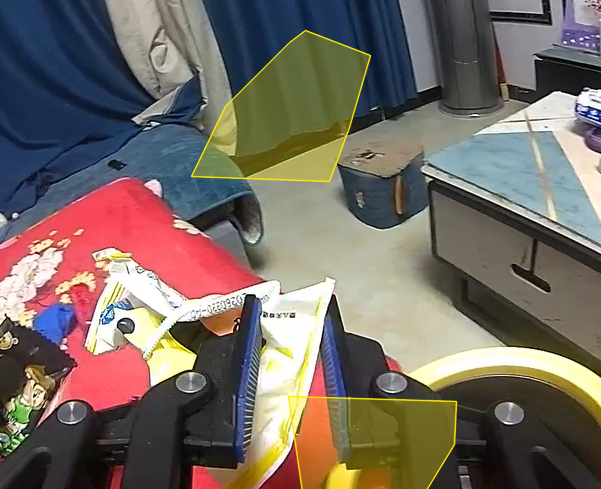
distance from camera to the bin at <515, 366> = 31.3 centimeters
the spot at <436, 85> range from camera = 231.4 centimeters
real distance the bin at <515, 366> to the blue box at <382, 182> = 103.7 centimeters
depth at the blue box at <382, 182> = 129.5 centimeters
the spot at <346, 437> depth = 7.0 centimeters
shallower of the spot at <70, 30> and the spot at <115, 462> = The spot at <115, 462>
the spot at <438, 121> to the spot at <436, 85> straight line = 39.2 centimeters
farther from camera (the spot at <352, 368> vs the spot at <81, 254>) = The spot at <81, 254>
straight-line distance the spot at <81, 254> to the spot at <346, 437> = 58.6 centimeters
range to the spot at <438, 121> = 210.4 centimeters
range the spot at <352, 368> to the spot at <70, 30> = 188.0 centimeters
